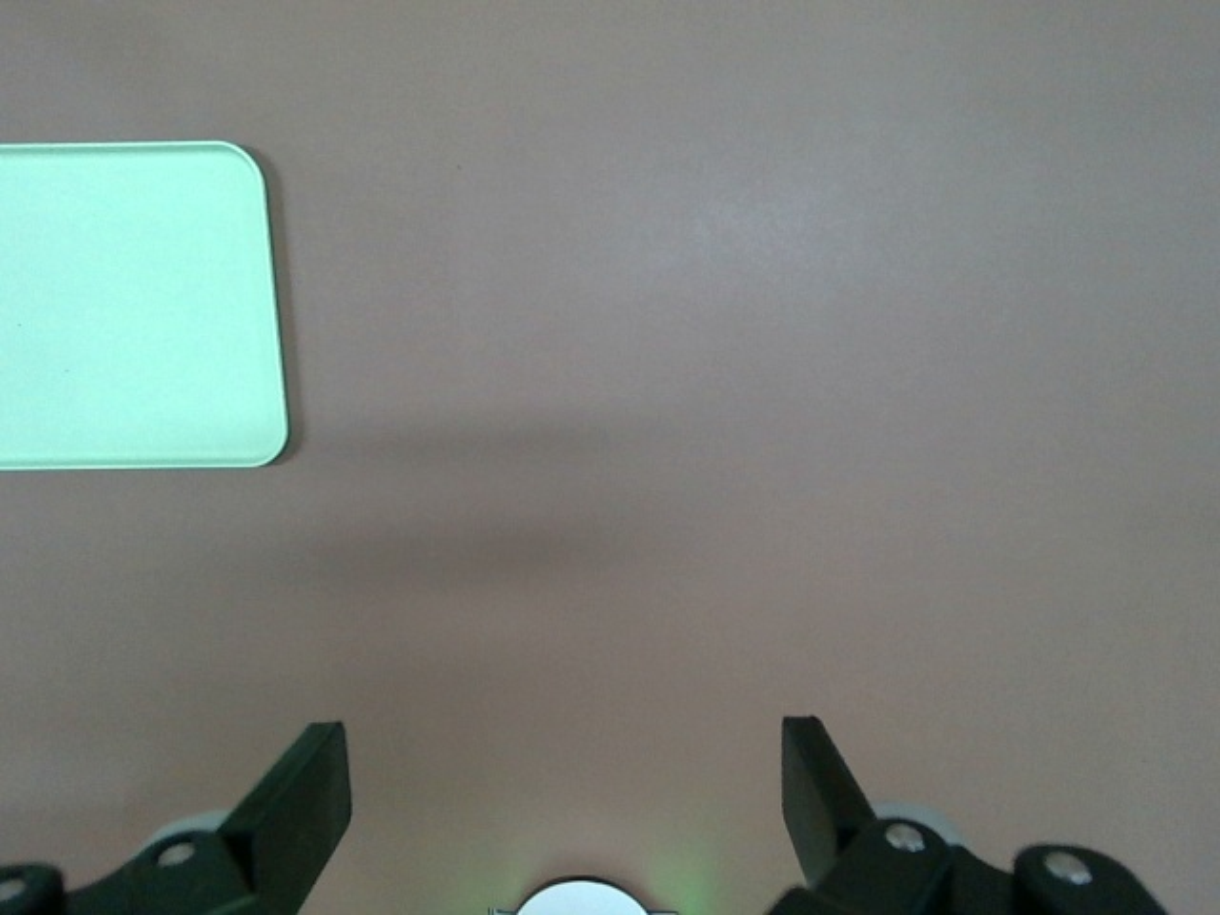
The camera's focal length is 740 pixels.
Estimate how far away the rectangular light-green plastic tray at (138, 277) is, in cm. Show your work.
Actual span ≈ 27.0 cm
Edges: (143, 143), (143, 466)
Span in the image = 466 − 143 = 323 px
Depth = focal length × actual span ÷ span in the image = 740 × 27.0 ÷ 323 = 61.9 cm
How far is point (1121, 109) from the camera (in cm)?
56.8
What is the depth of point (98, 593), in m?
0.677
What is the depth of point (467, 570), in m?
0.662
